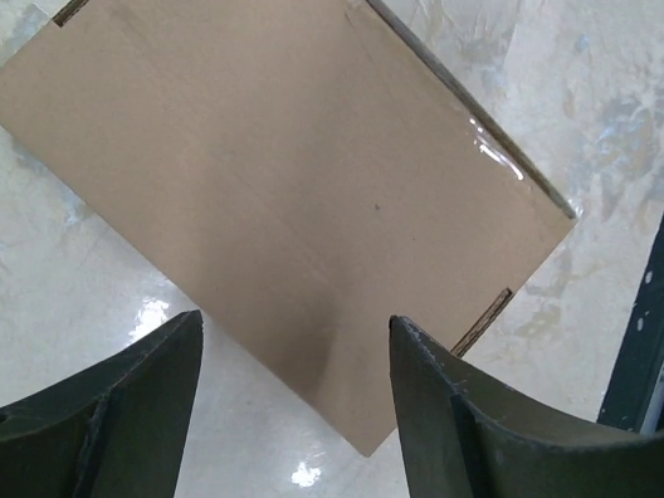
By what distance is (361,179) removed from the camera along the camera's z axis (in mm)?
190

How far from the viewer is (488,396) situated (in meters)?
0.087

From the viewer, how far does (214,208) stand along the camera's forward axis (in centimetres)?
18.2

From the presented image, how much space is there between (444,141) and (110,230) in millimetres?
145

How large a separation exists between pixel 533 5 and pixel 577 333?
0.162 m

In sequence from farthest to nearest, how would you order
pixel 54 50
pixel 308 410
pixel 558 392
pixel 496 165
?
pixel 558 392 > pixel 308 410 > pixel 496 165 > pixel 54 50

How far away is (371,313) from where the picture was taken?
7.59 inches

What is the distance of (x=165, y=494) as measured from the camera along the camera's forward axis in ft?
0.368

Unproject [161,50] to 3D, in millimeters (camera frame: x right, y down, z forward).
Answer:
(-63, -73, 177)

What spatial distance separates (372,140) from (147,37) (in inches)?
3.61

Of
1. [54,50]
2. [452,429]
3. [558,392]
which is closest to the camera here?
[452,429]

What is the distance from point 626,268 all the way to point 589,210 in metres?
0.036

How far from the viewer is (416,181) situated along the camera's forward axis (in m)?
0.194

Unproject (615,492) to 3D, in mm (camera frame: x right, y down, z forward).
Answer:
(25, 22, 44)

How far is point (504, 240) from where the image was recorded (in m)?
0.201

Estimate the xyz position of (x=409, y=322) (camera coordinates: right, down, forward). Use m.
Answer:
(0.022, 0.021, 0.139)

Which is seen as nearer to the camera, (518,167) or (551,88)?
(518,167)

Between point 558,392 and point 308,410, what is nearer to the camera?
point 308,410

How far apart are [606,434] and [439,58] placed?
0.195m

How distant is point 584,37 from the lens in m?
0.240

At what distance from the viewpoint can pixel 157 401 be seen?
10.6 centimetres

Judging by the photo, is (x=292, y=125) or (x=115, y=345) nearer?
(x=292, y=125)

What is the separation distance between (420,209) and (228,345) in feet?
0.335
